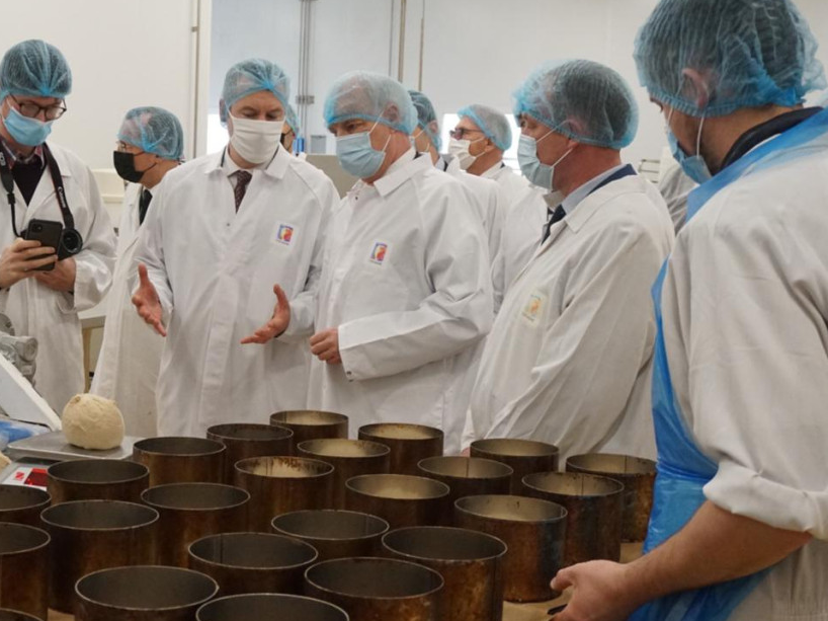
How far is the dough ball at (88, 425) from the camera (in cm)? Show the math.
Edges: (60, 423), (124, 423)
True size ~ 10.7 cm
Apparent size = 124 - 60 = 64 px
Focal length ~ 1130 px
Depth = focal length * true size / apparent size = 1130 * 10.7 / 64 = 188.9 cm
